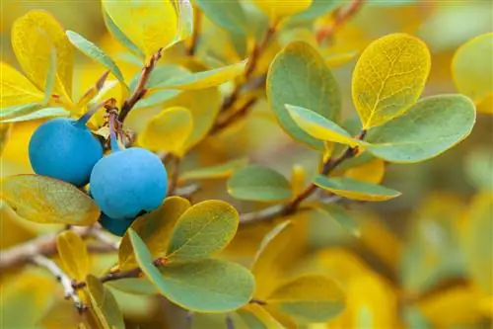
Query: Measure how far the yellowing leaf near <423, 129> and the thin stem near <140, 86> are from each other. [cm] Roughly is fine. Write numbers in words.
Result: three centimetres
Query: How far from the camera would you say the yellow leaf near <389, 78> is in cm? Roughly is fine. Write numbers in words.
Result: fifteen centimetres
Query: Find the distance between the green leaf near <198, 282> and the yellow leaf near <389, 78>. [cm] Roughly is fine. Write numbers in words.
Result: three centimetres
